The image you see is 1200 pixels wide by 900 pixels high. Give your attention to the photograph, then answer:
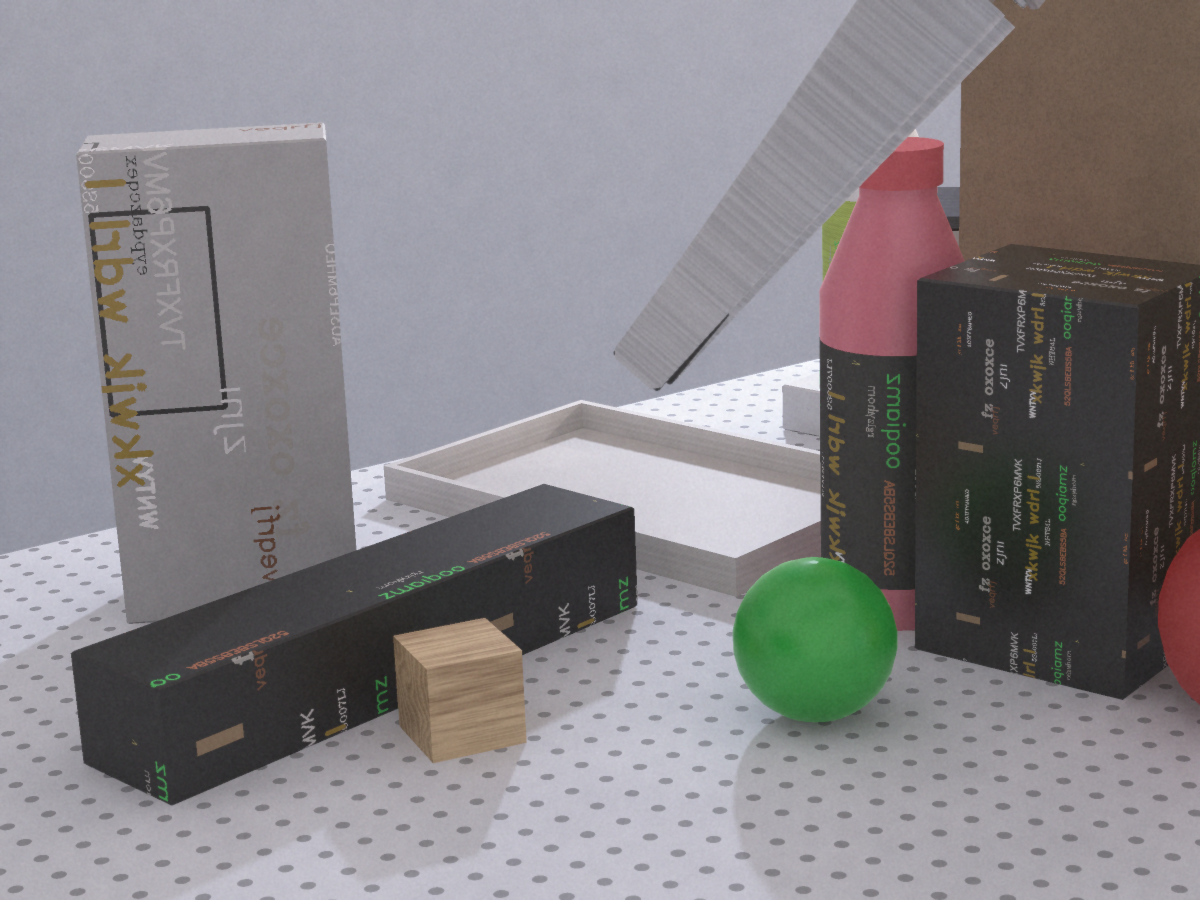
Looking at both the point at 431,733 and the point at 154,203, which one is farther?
the point at 154,203

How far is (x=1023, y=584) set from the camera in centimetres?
69.4

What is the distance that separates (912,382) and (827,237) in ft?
1.099

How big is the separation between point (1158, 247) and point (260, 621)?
1.085 ft

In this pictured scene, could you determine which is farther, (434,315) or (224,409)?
(434,315)

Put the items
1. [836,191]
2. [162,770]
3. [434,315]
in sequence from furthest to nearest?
[434,315] > [162,770] > [836,191]

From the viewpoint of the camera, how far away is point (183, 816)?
0.629m

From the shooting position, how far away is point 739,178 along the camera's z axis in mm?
515

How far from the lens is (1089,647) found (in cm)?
68.5

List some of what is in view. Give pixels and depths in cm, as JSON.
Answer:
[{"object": "block", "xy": [460, 689], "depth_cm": 65.5}, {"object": "tray", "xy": [651, 465], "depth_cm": 92.4}]

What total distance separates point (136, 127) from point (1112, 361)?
259.4 centimetres

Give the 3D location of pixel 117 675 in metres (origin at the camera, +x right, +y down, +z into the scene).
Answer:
(-0.142, 0.066, 0.638)

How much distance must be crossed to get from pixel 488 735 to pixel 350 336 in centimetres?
255.7

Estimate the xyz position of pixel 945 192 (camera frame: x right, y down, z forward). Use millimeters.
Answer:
(147, -110, 923)

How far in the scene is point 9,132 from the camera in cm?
307.2

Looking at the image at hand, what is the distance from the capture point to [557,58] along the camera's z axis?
308.2 centimetres

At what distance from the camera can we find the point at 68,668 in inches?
29.13

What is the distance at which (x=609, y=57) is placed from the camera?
121.47 inches
